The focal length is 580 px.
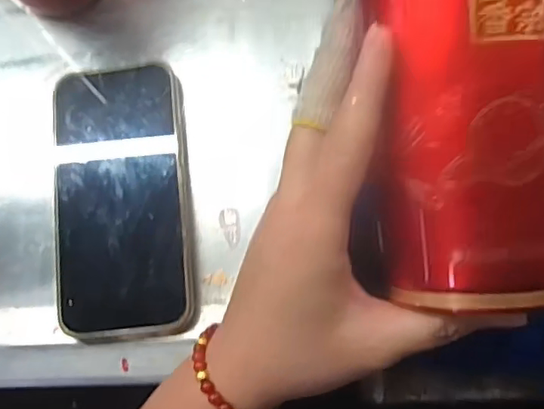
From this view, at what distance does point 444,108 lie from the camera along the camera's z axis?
211 mm

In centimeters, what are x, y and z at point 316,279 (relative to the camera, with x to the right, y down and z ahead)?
(1.7, 3.0, 22.9)

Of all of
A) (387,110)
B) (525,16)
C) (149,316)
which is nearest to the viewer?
(525,16)

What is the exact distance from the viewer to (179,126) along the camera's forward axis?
344 millimetres

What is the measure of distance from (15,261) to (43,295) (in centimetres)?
2.8

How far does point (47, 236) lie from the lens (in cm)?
34.4

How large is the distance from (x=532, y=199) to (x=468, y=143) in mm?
32

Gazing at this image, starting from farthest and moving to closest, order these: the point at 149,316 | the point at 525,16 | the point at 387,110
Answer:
1. the point at 149,316
2. the point at 387,110
3. the point at 525,16

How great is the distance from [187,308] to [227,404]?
7.4 cm

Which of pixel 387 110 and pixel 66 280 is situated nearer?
pixel 387 110

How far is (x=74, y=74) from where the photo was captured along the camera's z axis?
355 mm

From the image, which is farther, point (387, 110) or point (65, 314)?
point (65, 314)

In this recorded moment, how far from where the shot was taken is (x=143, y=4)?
42.3cm

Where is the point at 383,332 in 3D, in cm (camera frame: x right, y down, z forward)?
(4.5, 5.2, 23.5)

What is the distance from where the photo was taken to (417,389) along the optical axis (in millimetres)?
288

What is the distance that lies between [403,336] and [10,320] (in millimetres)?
234

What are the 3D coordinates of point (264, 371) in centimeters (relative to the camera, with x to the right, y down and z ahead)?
(-0.3, 7.1, 24.6)

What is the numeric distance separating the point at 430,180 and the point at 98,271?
198mm

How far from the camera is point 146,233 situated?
32.9 centimetres

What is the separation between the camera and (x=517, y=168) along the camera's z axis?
0.206 m

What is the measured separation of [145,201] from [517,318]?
0.674 feet

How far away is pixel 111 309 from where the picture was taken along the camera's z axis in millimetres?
321

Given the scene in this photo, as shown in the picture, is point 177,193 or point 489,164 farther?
point 177,193
